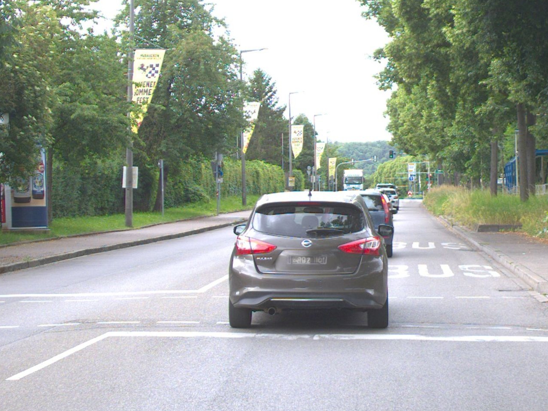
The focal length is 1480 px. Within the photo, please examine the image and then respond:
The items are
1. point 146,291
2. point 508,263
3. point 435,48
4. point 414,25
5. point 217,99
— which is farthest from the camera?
point 217,99

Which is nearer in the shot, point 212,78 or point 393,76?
point 393,76

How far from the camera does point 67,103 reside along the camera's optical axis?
1641 inches

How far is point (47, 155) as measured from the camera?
41.6 meters

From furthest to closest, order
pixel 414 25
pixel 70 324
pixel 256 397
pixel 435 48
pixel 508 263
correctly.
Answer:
pixel 414 25
pixel 435 48
pixel 508 263
pixel 70 324
pixel 256 397

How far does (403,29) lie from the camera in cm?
4874

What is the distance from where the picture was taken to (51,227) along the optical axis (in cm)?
4461

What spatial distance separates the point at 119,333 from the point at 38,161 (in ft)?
84.6

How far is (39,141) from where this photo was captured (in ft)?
135

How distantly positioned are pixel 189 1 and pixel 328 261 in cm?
6157

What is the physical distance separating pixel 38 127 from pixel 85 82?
9.46 m

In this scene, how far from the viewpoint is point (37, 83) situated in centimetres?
4035

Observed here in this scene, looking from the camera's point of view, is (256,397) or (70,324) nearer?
(256,397)

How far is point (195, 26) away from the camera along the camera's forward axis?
7590cm

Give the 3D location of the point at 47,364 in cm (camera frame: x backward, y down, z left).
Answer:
(-1319, 141, 202)

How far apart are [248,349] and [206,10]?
62.2m

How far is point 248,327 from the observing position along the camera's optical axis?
15929 millimetres

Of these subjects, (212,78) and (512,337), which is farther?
(212,78)

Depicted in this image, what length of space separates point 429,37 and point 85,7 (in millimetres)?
12495

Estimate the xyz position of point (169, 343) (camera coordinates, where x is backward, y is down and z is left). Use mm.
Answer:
(-14886, 1377, 1050)

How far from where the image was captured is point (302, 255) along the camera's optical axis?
606 inches

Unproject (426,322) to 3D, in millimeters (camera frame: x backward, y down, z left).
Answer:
(-17321, 1364, -1792)

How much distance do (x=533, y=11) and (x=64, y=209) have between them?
19712 mm
